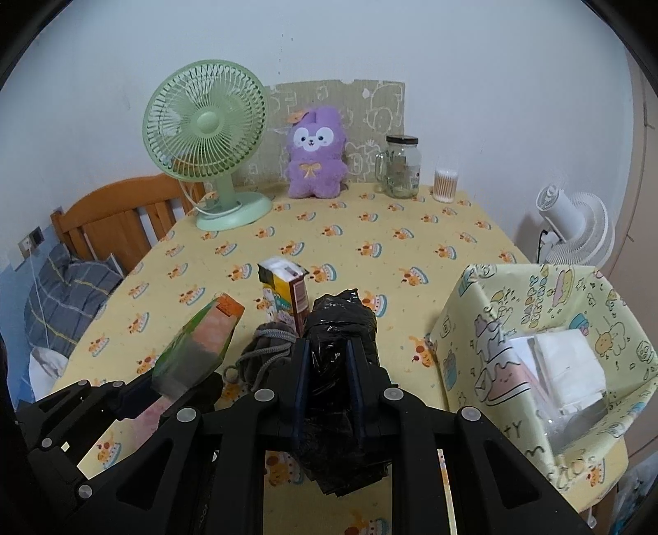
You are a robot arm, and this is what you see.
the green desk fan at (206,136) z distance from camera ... 310 mm.
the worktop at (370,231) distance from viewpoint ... 412 mm.
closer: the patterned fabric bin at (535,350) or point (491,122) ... The patterned fabric bin at (535,350).
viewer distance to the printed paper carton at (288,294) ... 207 mm.
